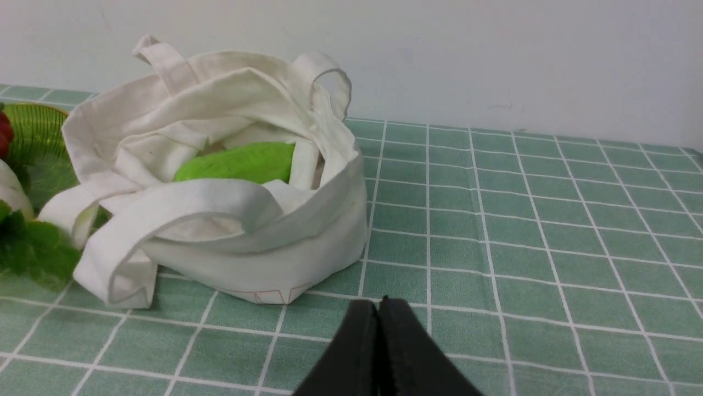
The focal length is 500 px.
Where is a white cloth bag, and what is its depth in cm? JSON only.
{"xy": [255, 238], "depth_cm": 28.9}
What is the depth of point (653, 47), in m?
0.529
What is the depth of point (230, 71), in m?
0.423
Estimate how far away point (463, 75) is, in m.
0.564
